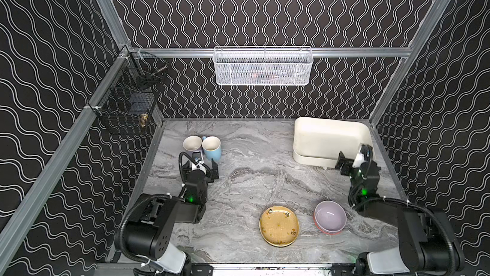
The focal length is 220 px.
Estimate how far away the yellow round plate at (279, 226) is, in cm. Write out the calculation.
Actual size ≈ 15.2 cm
Endpoints: (262, 237), (296, 215)
Size in the image = √((296 - 262)² + (237 - 215)²) = 40 px
Distance = focal length · actual size / size in the image = 220 · 15.2 / 40 = 83.6 cm
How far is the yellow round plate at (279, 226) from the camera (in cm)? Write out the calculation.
Actual size ≈ 14.5 cm
Endpoints: (268, 209), (290, 243)
Size in the image = √((290 - 268)² + (243 - 209)²) = 40 px
Distance = focal length · actual size / size in the image = 220 · 14.5 / 40 = 79.8 cm
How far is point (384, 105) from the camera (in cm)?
115.5
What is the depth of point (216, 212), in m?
0.906
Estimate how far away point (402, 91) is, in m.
1.029
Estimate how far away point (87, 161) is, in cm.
73.9
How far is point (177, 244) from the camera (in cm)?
82.9
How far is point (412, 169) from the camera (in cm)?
95.6
